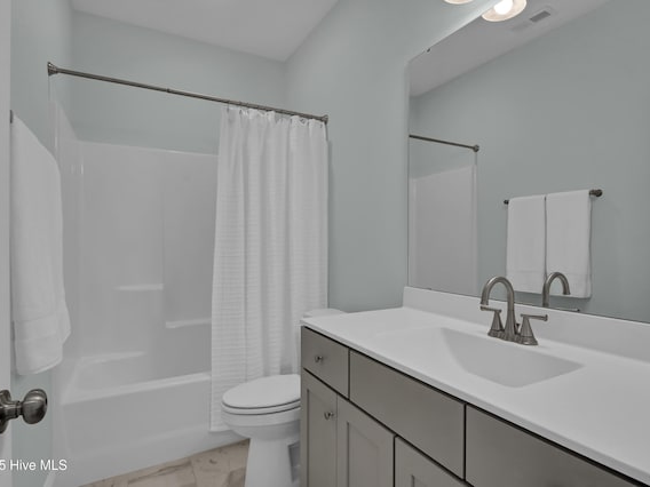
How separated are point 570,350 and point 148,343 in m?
2.60

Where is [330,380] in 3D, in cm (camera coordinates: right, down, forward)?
(2, 47, 123)

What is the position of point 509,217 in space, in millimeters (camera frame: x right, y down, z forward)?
(660, -92, 1275)

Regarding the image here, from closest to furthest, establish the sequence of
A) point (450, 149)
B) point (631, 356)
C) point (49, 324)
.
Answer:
point (631, 356)
point (49, 324)
point (450, 149)

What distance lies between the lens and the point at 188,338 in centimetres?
276

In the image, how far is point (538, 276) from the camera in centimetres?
117

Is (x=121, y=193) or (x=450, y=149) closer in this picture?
(x=450, y=149)

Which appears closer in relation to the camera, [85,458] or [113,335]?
[85,458]

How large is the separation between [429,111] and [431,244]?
59 centimetres

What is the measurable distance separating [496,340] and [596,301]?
0.30m

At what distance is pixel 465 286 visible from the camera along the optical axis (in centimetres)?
143

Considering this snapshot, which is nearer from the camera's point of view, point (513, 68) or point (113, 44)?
point (513, 68)

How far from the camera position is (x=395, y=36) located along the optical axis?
1764 mm

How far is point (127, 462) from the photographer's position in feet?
6.01

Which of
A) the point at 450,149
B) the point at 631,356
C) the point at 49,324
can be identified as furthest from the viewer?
the point at 450,149

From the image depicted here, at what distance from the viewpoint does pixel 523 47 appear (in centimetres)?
122

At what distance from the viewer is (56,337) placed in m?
1.13

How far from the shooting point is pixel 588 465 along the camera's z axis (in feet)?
1.72

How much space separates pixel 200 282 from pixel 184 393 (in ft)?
3.43

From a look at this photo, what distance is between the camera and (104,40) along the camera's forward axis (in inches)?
97.0

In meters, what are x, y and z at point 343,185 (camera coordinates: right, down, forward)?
(0.12, -0.35, 2.19)

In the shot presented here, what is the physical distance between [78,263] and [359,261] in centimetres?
192

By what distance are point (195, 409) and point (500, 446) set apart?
5.83 ft
